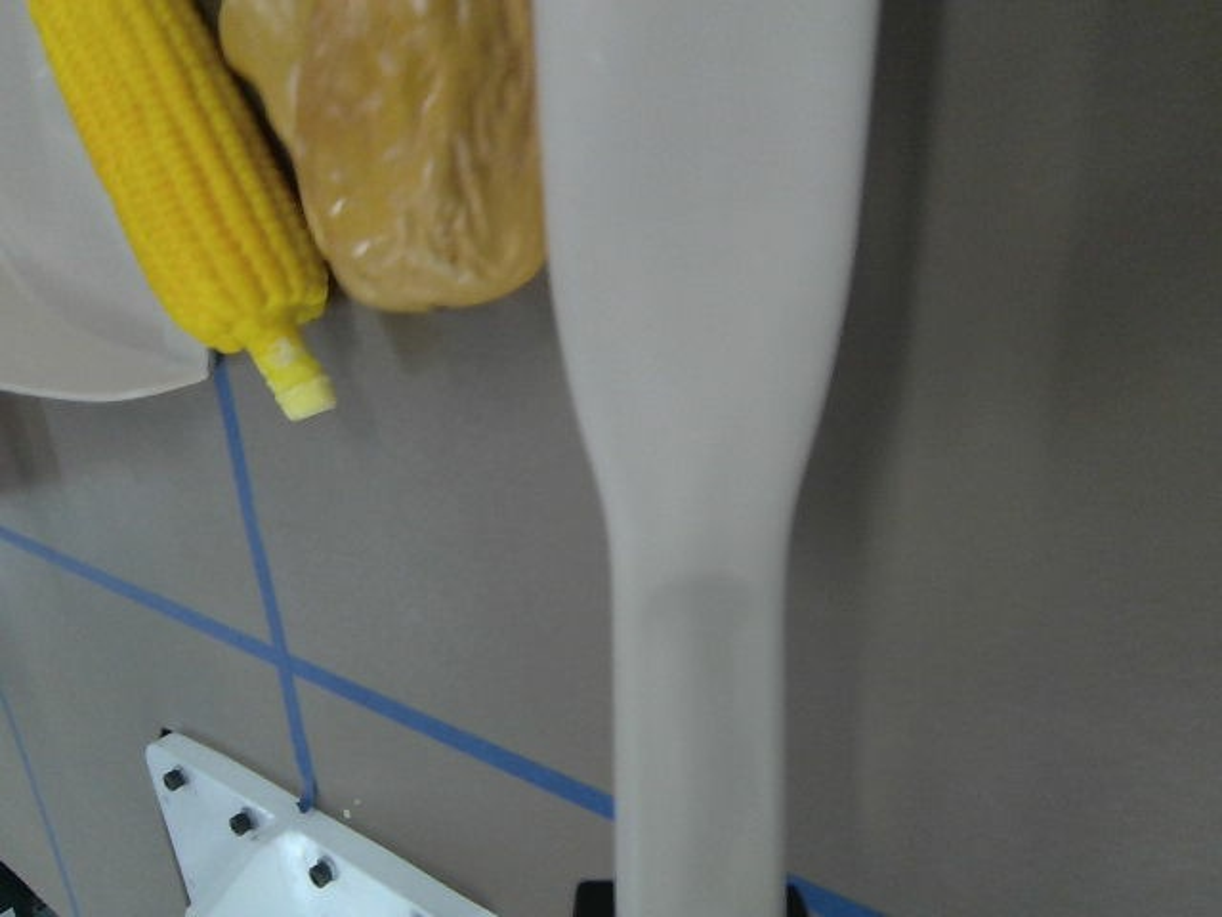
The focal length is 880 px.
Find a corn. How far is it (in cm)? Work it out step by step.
Location: (205, 205)
Endpoints: (127, 230), (272, 157)
Apparent span = sqrt((272 - 127)**2 + (230 - 157)**2) = 162 px
Actual span ~ 4.6 cm
Depth = focal length * actual span / apparent span = 880 * 4.6 / 162 = 25.0 cm
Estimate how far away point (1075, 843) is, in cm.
19.7
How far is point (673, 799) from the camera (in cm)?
11.5
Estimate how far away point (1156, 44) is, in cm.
14.6
